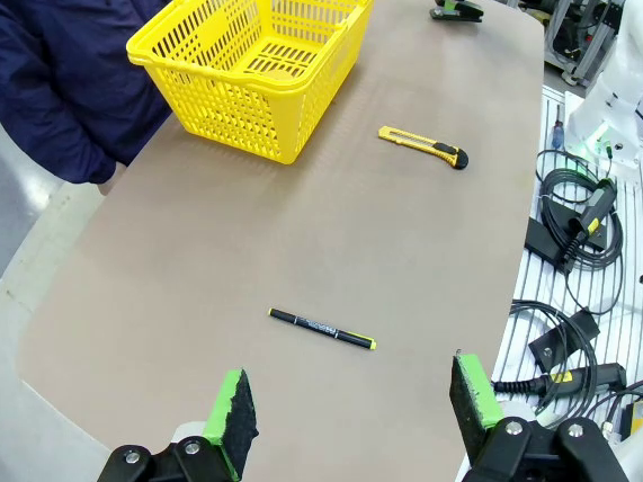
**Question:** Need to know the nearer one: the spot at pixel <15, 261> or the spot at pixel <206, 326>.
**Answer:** the spot at pixel <206, 326>

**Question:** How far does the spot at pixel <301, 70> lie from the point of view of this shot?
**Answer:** 0.682 m

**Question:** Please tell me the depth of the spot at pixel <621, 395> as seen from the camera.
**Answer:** 0.523 m

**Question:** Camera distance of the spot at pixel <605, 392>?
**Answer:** 0.551 m

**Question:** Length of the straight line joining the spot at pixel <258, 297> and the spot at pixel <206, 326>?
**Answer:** 0.074 m

